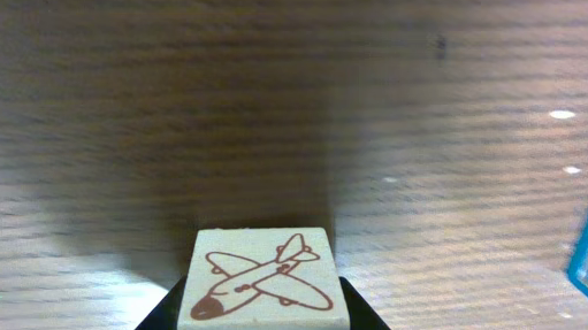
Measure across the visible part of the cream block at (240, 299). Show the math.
Physical span ≈ 3.0 cm
Opposite edges: (183, 299), (343, 299)
Span in pixels = 343 - 183 = 160 px
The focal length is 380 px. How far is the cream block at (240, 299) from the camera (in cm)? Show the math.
Distance from the camera = focal length · physical span / span in pixels = 380 · 3.0 / 160 = 7.1 cm
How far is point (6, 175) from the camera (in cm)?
7.9
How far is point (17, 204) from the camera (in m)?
0.082
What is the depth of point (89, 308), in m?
0.096
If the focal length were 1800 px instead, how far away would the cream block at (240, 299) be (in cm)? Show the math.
Distance from the camera = focal length · physical span / span in pixels = 1800 · 3.0 / 160 = 33.8 cm
